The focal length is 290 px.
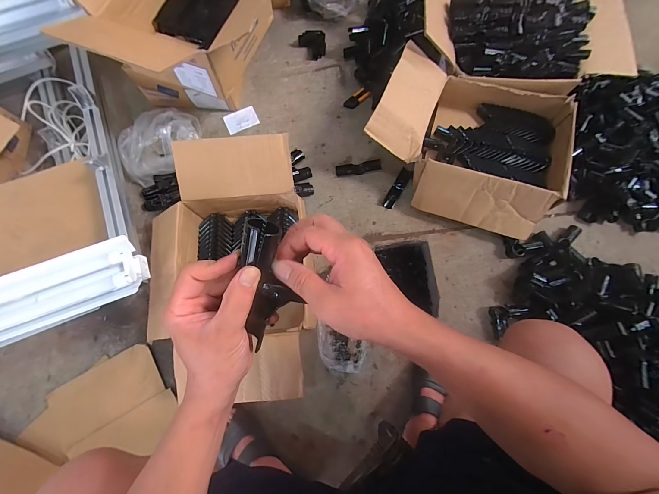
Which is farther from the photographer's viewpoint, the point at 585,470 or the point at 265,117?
the point at 265,117

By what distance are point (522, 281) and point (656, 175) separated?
516mm

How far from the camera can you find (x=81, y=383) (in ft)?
2.322

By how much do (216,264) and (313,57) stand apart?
0.926 m

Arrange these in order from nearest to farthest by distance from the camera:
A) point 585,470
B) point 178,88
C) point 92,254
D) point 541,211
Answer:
point 585,470
point 92,254
point 541,211
point 178,88

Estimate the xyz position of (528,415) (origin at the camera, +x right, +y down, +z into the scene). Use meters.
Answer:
(0.166, 0.141, 0.247)

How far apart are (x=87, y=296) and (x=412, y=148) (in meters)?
0.781

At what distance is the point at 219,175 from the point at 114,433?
655mm

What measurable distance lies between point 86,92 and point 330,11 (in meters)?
0.782

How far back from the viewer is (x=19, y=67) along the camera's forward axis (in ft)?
2.803

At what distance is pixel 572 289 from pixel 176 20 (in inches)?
48.58

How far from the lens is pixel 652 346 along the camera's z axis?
60.9 cm

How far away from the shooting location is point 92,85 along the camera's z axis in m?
0.771

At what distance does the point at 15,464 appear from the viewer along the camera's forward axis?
2.133 feet

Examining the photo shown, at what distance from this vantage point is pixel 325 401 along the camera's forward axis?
70.1cm

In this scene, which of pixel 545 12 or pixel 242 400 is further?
pixel 545 12

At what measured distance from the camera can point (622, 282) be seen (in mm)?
702

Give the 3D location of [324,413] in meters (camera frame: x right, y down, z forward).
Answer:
(-0.012, 0.392, 0.695)

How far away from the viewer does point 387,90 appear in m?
0.699

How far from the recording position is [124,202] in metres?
0.690

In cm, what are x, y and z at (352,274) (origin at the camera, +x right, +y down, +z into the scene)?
(1.9, 2.3, 24.8)

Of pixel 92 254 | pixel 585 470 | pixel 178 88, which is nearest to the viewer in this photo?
pixel 585 470

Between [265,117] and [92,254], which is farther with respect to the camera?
[265,117]
